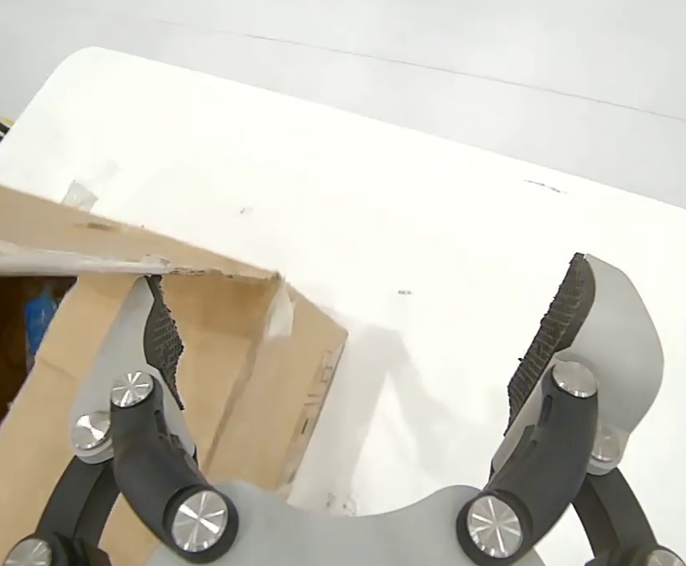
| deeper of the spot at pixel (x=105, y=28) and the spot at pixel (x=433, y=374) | the spot at pixel (x=105, y=28) |
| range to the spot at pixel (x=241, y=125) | 42cm |
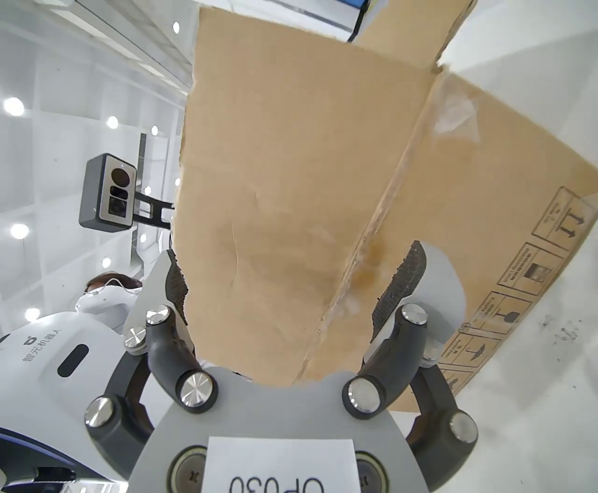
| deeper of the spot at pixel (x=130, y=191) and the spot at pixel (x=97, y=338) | the spot at pixel (x=97, y=338) |
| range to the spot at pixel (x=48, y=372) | 35cm |
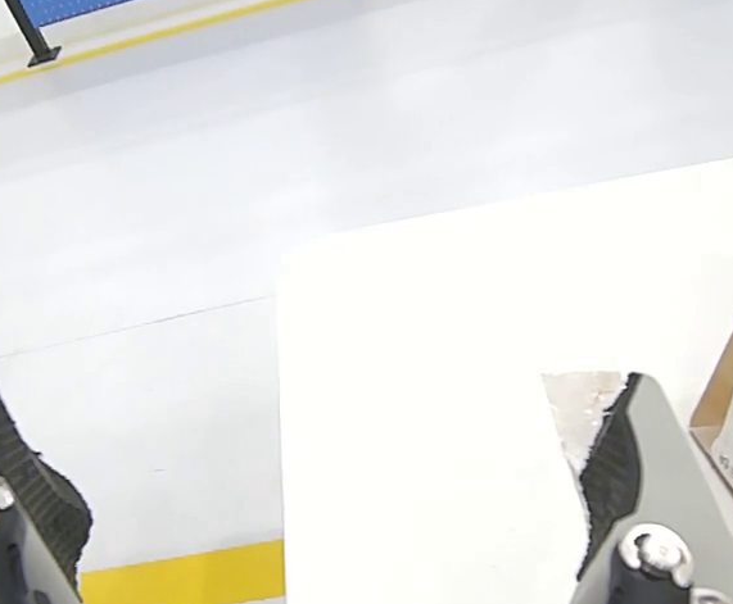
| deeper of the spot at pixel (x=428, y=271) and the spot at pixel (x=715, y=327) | the spot at pixel (x=428, y=271) |
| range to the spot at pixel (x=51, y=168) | 198cm |
